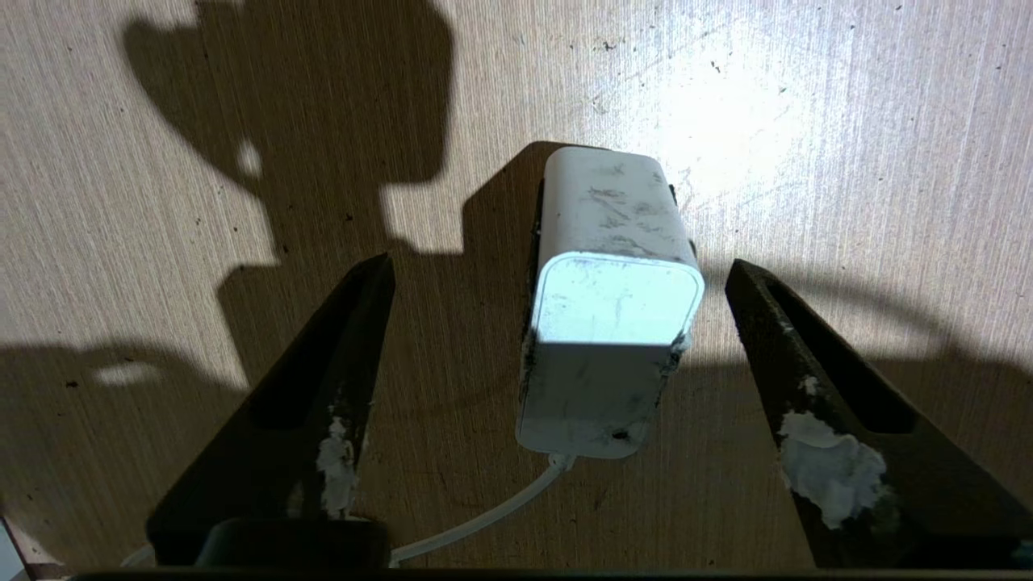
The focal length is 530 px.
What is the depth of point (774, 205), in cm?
14.1
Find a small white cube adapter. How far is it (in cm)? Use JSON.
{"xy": [618, 291], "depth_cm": 9.7}
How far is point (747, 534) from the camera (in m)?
0.19
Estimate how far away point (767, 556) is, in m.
0.19
